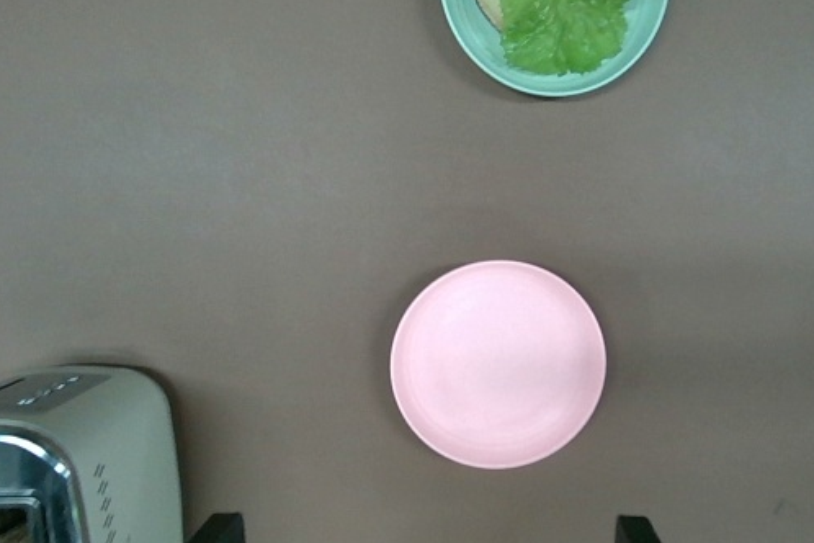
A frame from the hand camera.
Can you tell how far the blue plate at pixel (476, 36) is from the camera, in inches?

21.4 inches.

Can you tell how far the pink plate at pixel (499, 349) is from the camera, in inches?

23.7 inches.

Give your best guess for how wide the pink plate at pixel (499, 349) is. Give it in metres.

0.201 metres.

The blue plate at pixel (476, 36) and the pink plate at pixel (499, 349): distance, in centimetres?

27.9 centimetres.

